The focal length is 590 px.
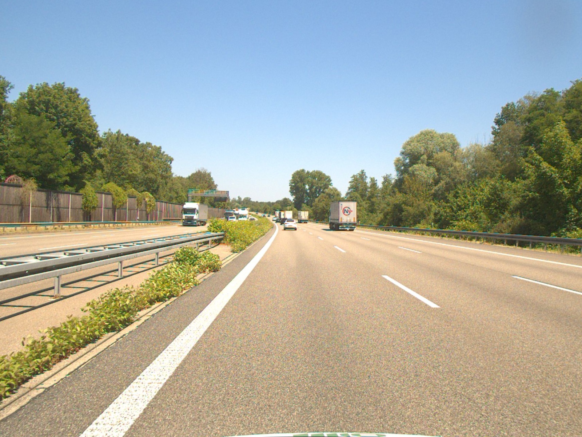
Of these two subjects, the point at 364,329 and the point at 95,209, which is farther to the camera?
the point at 95,209

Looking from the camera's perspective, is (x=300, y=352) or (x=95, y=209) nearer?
(x=300, y=352)

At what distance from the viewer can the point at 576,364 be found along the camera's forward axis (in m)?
6.26

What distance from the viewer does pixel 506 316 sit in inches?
370

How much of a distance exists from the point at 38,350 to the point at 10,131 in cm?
5917

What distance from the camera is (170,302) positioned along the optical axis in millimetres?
10948

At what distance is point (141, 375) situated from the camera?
5.76m

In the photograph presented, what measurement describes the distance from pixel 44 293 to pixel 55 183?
54.6m

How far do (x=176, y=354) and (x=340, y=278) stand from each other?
9.26m

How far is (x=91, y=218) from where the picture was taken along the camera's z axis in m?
73.7

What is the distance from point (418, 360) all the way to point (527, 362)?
1.18m

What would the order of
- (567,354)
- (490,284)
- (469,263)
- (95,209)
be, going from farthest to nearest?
(95,209), (469,263), (490,284), (567,354)

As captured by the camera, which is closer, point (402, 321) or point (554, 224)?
point (402, 321)

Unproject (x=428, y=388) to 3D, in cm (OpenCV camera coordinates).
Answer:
(128, 151, 544)

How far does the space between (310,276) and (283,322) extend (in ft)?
23.5

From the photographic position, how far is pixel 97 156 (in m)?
72.0

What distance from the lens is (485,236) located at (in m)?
47.0

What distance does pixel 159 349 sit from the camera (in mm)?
6900

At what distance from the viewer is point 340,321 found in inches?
353

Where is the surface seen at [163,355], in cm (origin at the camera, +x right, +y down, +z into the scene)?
(-143, 146, 666)

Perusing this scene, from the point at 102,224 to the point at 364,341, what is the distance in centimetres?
6724

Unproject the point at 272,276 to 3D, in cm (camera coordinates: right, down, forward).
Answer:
(-50, 148, 1578)

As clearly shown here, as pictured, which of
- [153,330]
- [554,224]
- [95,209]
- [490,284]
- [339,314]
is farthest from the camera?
[95,209]
